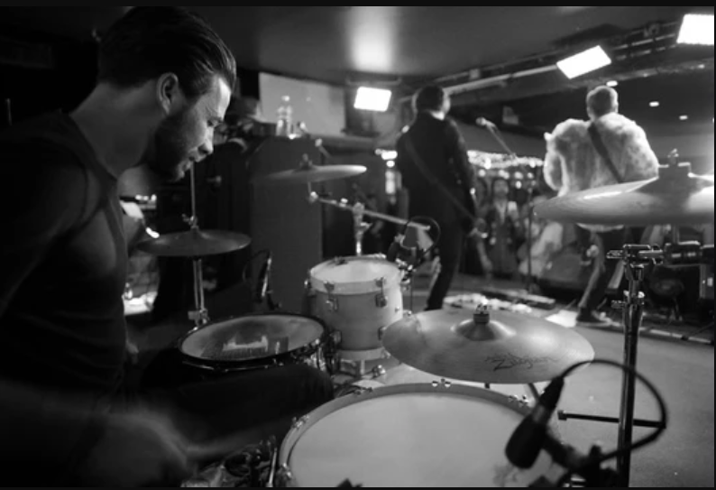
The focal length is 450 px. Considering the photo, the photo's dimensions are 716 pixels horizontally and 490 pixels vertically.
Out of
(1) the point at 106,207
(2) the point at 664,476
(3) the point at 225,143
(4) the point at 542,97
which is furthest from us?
(4) the point at 542,97

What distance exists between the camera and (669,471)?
2.07 meters

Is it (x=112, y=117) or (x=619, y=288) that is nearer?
(x=112, y=117)

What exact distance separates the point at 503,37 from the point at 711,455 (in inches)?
160

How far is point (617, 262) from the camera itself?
4.14 meters

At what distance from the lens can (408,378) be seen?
3.16 meters

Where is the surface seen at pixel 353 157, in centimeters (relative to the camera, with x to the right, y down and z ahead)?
(-7, -145, 744)

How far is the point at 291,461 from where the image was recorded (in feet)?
3.38

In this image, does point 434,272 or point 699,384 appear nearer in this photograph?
point 699,384

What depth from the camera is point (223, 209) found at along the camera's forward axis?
421cm

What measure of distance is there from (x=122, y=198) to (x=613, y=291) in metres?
5.42

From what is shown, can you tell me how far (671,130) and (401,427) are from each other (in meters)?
11.3

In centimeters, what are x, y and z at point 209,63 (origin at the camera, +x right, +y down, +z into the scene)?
(-40, -48, 119)

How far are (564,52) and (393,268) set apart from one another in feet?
11.2

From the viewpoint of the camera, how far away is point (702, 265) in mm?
4035

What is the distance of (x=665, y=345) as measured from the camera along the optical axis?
3.78 meters

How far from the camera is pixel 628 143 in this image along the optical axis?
3654 mm

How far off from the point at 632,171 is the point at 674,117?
741 cm

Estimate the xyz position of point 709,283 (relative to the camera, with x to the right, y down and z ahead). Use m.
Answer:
(3.22, 0.36, 4.10)

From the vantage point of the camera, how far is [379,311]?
305 centimetres

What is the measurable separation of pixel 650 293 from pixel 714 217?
409cm

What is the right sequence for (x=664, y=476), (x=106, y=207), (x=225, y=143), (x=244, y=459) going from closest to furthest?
(x=106, y=207)
(x=244, y=459)
(x=664, y=476)
(x=225, y=143)

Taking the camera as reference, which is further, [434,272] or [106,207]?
[434,272]
